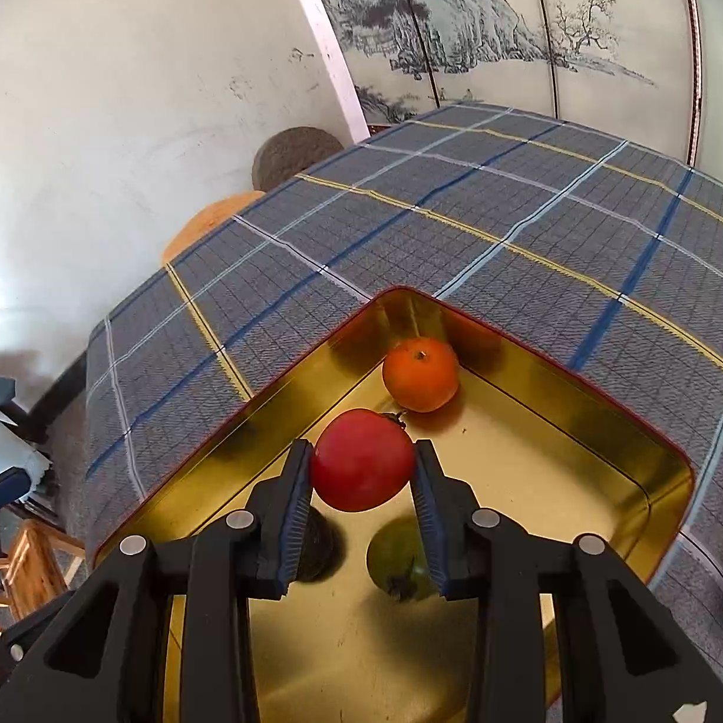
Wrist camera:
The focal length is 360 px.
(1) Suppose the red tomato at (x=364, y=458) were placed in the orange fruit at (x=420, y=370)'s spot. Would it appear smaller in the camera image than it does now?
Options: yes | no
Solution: yes
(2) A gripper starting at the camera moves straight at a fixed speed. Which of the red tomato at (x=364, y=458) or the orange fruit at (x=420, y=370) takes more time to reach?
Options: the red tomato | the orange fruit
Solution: the orange fruit
